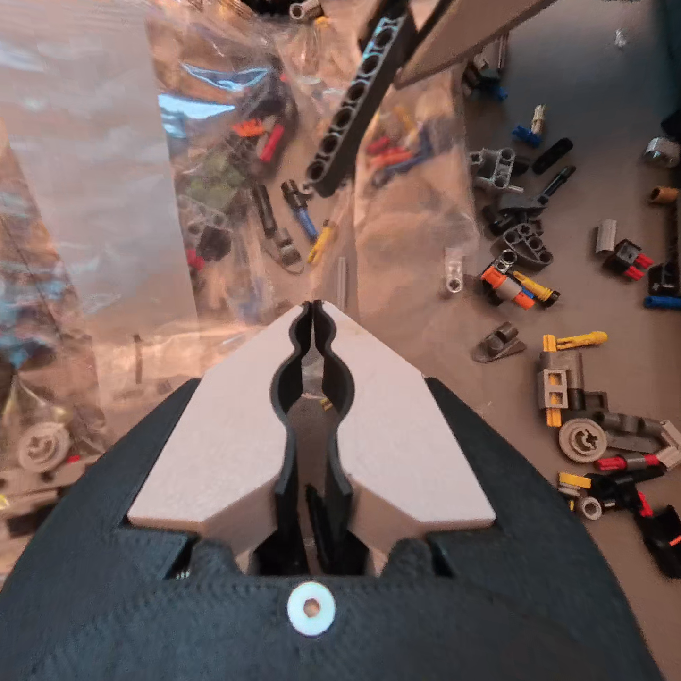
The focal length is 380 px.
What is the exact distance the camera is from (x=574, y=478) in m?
0.165

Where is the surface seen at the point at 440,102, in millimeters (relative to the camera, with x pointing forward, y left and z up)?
(207, -51, 126)

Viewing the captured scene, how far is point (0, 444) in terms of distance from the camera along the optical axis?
0.142m

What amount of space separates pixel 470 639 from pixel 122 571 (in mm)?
49

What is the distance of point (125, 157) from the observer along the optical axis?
132mm

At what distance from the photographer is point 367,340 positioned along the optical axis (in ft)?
0.363

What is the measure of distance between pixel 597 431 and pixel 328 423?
11.6 centimetres

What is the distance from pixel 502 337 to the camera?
0.178 meters

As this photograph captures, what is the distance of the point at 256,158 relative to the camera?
0.605ft

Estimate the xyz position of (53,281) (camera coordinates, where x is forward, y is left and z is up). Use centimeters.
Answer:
(14.6, 11.7, 2.4)

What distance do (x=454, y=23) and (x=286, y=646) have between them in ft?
0.462

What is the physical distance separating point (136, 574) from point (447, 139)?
0.222 m

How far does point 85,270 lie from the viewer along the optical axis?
0.140 m

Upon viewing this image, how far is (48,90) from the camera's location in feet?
0.428

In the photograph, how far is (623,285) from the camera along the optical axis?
193 millimetres

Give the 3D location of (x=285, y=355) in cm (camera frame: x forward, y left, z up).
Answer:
(10.2, 1.6, -0.4)
